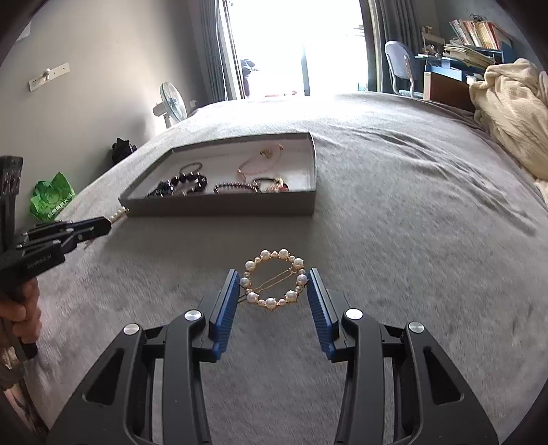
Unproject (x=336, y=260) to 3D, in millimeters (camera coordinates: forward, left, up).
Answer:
(182, -59, -33)

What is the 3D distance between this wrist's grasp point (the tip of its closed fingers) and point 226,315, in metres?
0.049

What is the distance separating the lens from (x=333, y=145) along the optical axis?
1.243ft

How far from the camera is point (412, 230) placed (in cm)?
19.2

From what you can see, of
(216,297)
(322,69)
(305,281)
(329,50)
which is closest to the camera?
(216,297)

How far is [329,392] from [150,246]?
236 mm

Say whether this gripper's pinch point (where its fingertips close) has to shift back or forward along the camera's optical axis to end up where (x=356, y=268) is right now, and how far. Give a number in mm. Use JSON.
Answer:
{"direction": "forward", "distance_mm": 43}

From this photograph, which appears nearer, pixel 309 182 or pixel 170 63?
pixel 309 182

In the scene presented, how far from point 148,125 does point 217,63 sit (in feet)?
3.695

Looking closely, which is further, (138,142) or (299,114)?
(138,142)

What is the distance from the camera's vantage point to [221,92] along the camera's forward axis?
6.902ft

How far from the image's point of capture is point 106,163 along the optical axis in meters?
1.188

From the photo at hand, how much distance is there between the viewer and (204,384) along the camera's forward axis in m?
0.111

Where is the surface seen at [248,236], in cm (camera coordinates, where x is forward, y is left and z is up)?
(22.1, 2.4, -1.2)

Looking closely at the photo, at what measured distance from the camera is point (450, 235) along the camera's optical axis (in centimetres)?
17.7

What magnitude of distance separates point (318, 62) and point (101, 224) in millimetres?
2778

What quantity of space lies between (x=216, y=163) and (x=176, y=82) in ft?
7.052

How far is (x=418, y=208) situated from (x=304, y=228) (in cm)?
14.9

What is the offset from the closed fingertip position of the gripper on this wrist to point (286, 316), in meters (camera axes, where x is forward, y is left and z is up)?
(0.021, -0.010, -0.034)

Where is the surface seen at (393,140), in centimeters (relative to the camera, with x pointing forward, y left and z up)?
(38.1, -27.0, 18.6)

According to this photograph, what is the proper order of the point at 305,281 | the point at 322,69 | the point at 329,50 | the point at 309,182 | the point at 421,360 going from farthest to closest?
1. the point at 322,69
2. the point at 329,50
3. the point at 309,182
4. the point at 305,281
5. the point at 421,360

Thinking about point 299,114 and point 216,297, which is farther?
point 299,114

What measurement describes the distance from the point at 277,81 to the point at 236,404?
10.132 feet

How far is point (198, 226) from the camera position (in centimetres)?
24.3

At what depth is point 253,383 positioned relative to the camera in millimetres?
113

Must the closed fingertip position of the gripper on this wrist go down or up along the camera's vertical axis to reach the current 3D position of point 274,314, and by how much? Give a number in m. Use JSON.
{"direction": "down", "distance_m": 0.033}

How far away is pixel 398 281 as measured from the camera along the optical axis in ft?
0.503
